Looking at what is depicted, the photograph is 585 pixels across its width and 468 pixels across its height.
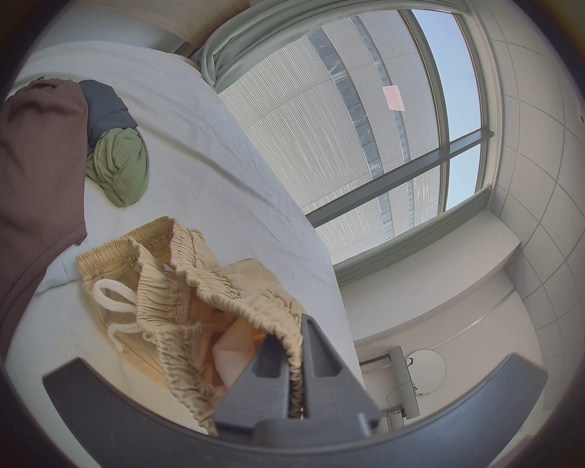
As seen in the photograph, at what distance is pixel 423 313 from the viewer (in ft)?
4.513

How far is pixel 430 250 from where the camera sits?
5.629 ft

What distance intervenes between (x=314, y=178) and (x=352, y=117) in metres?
0.596

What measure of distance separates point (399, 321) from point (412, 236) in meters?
1.020

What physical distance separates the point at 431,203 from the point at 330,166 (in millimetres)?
1448

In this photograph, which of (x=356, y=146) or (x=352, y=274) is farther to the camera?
(x=352, y=274)

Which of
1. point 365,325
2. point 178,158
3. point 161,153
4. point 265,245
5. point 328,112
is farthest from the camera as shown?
point 365,325

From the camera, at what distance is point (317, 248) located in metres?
1.187

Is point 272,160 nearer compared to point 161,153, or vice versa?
point 161,153

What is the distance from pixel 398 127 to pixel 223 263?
1.625 meters

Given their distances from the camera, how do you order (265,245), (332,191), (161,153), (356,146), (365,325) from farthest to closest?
(365,325), (332,191), (356,146), (265,245), (161,153)

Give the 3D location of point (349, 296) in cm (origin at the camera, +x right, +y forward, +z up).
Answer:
(78.2, 199.2, -85.0)

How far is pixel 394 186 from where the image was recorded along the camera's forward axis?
4.217ft

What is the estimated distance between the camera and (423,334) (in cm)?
165.8

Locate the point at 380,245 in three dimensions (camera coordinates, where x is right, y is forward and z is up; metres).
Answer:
(1.079, 1.763, -0.134)

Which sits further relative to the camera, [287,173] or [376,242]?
[376,242]

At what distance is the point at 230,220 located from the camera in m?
0.390

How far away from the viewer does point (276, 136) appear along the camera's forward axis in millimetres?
1065

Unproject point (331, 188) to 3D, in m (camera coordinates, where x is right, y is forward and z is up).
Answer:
(0.377, 1.417, 0.425)

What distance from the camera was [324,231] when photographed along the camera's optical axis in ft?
5.371

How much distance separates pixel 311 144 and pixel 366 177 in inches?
24.17

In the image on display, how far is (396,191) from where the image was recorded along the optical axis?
4.551 feet

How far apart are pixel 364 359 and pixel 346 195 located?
2.375m
